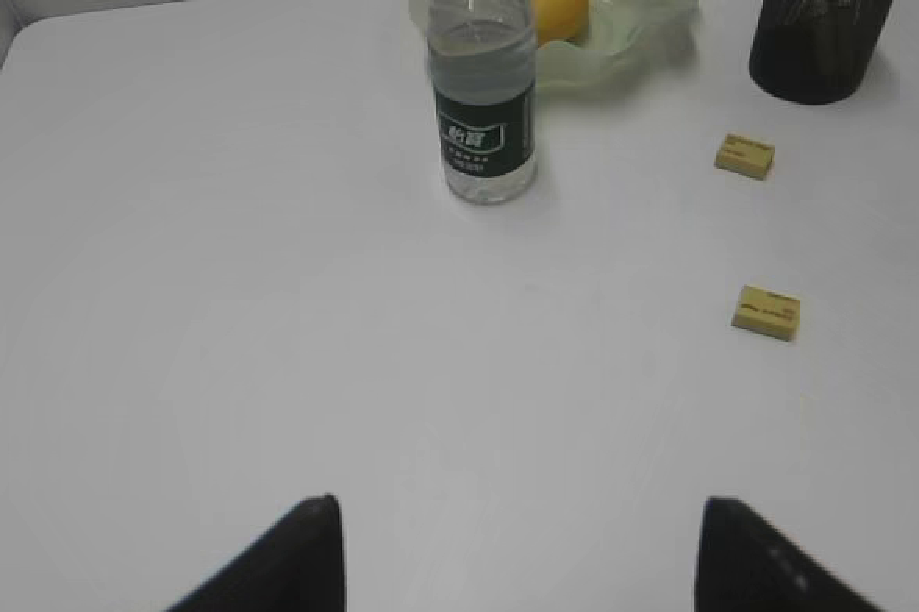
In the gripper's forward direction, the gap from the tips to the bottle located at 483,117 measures 348 mm.
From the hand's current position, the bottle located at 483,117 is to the left.
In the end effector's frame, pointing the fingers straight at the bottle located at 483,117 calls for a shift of 14 mm to the left and 41 mm up.
